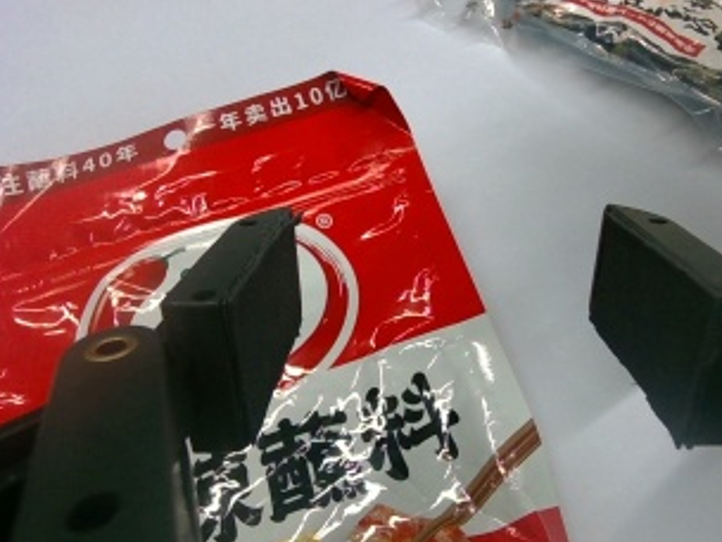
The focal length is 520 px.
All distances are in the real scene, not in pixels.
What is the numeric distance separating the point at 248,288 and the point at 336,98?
12.2 cm

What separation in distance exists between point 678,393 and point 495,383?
0.072m

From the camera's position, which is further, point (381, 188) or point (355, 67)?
point (355, 67)

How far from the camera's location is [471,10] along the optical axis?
0.908 ft

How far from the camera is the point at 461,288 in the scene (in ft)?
0.537

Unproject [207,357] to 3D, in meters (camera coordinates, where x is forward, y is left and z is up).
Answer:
(0.077, 0.022, -0.013)

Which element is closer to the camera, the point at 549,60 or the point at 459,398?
the point at 459,398

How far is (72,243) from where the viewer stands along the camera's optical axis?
6.98 inches

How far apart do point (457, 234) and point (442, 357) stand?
0.060 metres

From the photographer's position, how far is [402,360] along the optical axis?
0.510 ft

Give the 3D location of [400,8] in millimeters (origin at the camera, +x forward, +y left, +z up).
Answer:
(293, -23, 151)

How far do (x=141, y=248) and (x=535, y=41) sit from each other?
218 mm

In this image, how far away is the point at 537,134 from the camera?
0.749 ft

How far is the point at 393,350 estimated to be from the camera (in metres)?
0.157

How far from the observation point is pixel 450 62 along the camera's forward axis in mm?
262

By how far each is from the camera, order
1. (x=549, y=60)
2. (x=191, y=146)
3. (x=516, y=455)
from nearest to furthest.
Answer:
(x=516, y=455)
(x=191, y=146)
(x=549, y=60)

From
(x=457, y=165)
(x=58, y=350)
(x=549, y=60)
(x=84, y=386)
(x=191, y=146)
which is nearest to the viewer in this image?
(x=84, y=386)

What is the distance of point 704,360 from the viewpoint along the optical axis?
72 mm

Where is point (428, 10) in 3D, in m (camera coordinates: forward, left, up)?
(0.290, -0.039, 0.149)

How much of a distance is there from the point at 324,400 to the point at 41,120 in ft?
0.627

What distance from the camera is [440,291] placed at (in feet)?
0.539

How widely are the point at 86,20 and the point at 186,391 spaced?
0.288 meters

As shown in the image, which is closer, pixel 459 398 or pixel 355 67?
pixel 459 398
